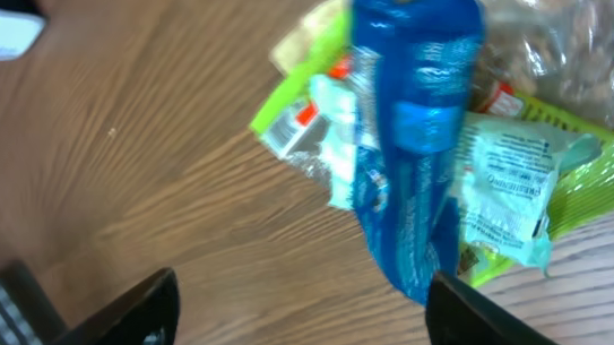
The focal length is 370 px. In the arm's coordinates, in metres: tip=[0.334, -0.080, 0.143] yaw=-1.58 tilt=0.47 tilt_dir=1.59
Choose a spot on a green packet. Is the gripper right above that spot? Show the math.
Green packet: pixel (596, 188)
Spot straight below the gripper: (378, 174)
Offset right in the image ~ 0.091 m
Offset up in the image ~ -0.017 m
Image right, in the arm's axes = (cos(yaw), sin(yaw)) = (cos(-1.58), sin(-1.58)) = (-0.009, -1.000)
Image up, in the arm's axes = (-sin(yaw), cos(yaw)) = (1.000, -0.009)
Move = offset right * image right + offset up * image up = 0.091 * (-0.009, -1.000) + (-0.017) * (1.000, -0.009) = (-0.018, -0.091) m
Target = tip + move = (0.334, -0.080) + (-0.018, -0.091) = (0.316, -0.171) m
Length of the move = sqrt((-0.018)**2 + (-0.091)**2) = 0.093 m
Lined up (within 0.02 m)? 0.093 >= 0.02, so no
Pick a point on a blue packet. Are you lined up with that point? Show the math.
Blue packet: pixel (418, 36)
Spot straight below the gripper: (378, 174)
Offset right in the image ~ 0.010 m
Offset up in the image ~ 0.056 m
Image right, in the arm's axes = (cos(yaw), sin(yaw)) = (cos(-1.58), sin(-1.58)) = (-0.009, -1.000)
Image up, in the arm's axes = (-sin(yaw), cos(yaw)) = (1.000, -0.009)
Move = offset right * image right + offset up * image up = 0.010 * (-0.009, -1.000) + 0.056 * (1.000, -0.009) = (0.056, -0.011) m
Target = tip + move = (0.334, -0.080) + (0.056, -0.011) = (0.390, -0.091) m
Length of the move = sqrt(0.056**2 + (-0.011)**2) = 0.057 m
Lined up (within 0.02 m)? 0.057 >= 0.02, so no
